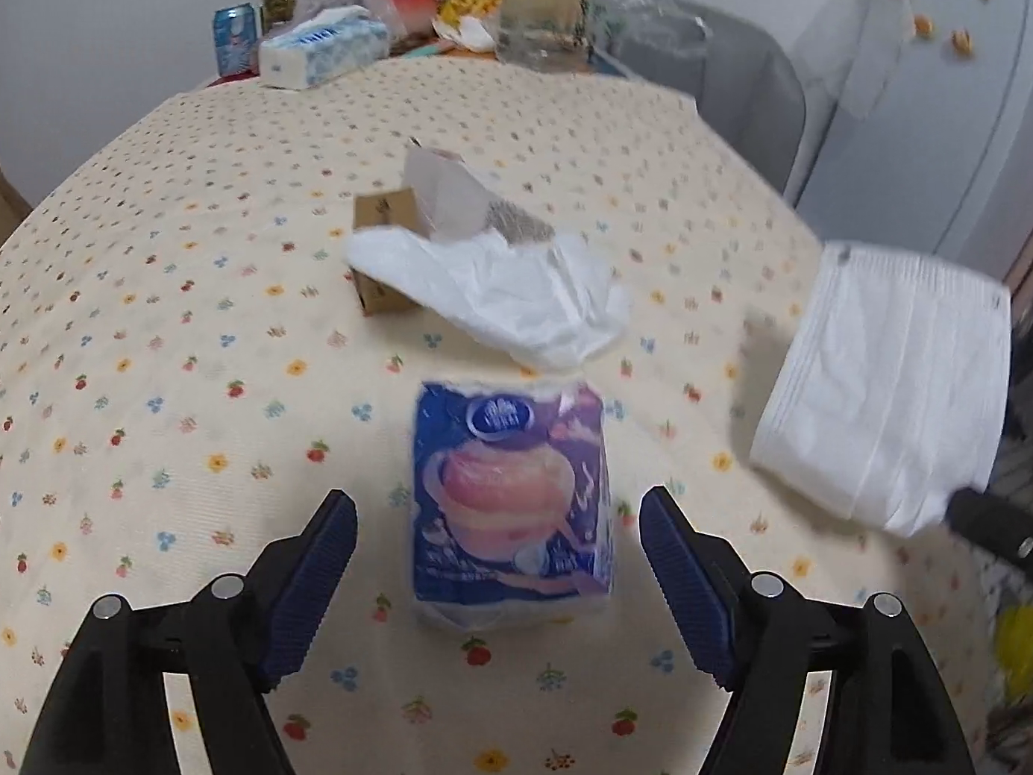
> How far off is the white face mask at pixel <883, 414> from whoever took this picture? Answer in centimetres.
11.7 centimeters
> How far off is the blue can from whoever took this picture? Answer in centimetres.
42.7 centimeters
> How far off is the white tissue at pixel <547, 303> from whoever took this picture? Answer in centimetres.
15.6 centimeters
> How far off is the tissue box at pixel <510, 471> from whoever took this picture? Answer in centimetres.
11.7 centimeters
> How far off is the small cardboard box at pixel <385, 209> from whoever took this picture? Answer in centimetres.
17.4 centimeters
